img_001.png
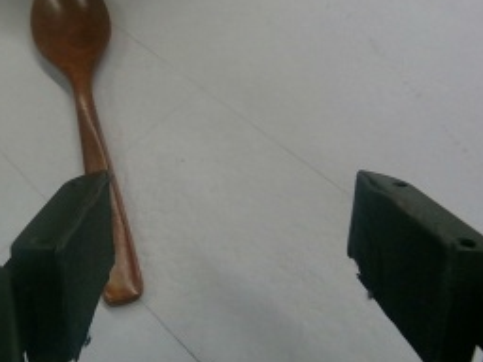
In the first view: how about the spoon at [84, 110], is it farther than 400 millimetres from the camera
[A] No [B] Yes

A

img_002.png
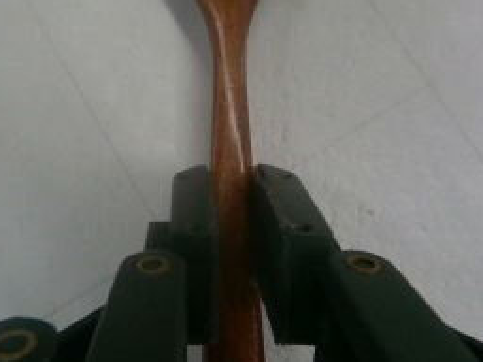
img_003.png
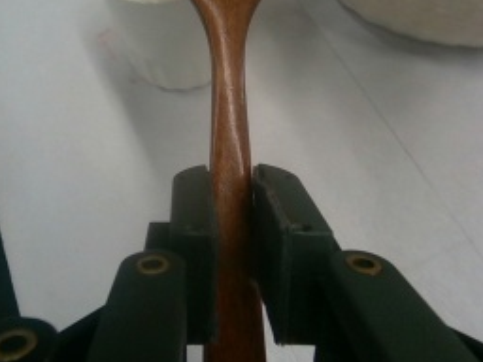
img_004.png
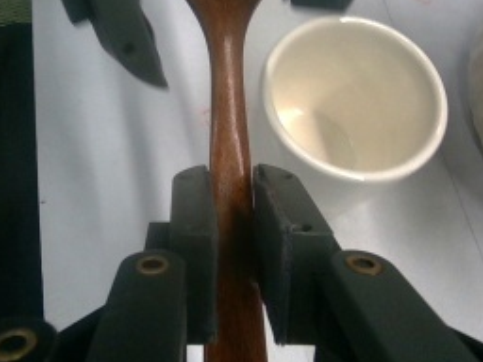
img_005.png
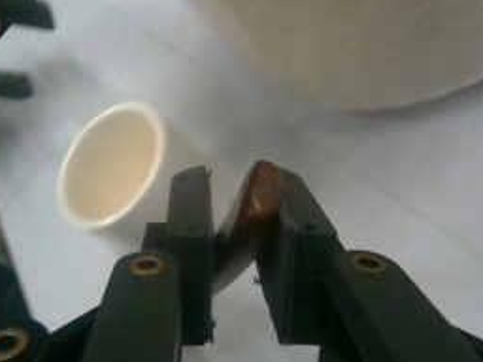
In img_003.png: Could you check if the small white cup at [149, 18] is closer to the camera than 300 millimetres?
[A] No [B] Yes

B

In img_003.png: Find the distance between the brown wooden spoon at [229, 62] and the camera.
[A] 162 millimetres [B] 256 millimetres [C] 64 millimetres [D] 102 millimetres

D

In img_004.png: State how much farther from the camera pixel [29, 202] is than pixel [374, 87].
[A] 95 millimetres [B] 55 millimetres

A

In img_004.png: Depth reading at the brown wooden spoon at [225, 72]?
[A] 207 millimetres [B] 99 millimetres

B

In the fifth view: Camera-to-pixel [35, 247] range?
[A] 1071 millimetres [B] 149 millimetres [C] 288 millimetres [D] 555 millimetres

C

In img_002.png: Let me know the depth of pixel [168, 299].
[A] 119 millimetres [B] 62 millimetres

B

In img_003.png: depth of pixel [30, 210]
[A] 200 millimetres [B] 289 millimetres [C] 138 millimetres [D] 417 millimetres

A

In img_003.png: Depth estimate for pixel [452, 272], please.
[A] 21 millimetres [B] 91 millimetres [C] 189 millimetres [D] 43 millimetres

C

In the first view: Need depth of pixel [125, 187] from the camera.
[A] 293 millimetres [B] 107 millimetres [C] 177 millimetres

C

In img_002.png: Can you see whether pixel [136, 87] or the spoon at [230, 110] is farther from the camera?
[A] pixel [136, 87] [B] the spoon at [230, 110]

A

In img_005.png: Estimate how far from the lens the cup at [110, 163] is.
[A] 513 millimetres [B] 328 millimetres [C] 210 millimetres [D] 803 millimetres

C

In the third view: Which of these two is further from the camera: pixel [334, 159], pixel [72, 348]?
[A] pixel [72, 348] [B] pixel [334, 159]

B

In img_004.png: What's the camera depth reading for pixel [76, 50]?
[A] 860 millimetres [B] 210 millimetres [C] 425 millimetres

B

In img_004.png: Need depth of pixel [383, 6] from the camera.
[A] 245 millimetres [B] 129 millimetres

A

